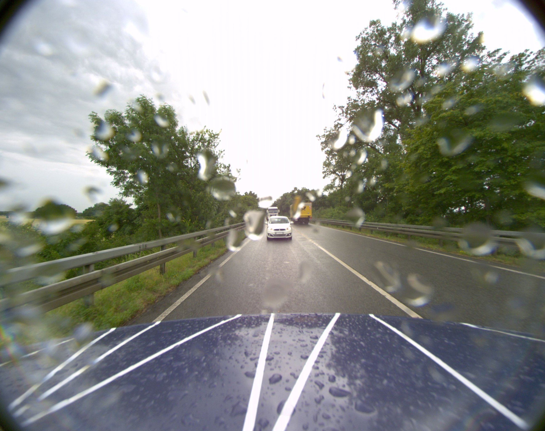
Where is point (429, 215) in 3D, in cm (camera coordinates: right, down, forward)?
(1009, -14, 1237)

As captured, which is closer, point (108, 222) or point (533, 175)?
point (533, 175)

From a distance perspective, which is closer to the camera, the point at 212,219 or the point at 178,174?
the point at 178,174

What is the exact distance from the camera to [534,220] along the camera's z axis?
7364mm

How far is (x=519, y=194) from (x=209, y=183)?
1979cm

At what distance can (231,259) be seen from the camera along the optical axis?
736 centimetres

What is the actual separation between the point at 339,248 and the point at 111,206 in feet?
74.2

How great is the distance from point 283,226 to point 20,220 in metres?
13.6

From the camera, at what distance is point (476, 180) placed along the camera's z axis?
859cm

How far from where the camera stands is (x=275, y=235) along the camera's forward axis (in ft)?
38.1

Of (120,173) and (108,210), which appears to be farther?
(108,210)

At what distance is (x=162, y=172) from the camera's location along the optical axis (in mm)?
11219

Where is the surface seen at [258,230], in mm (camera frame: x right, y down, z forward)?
(-1655, 1400, 21388)

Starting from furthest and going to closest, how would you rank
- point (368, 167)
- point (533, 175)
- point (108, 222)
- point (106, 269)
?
point (368, 167), point (108, 222), point (533, 175), point (106, 269)

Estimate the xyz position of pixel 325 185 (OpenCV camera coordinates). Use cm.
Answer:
(1442, -882, 5285)

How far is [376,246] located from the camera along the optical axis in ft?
31.0

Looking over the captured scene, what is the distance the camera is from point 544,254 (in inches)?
191

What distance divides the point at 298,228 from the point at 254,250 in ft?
46.3

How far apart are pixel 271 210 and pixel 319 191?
1575cm

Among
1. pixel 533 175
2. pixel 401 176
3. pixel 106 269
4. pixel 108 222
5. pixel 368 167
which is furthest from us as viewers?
pixel 368 167

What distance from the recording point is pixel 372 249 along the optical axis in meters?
8.55

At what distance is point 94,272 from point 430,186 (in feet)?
46.9

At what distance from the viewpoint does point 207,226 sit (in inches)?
581
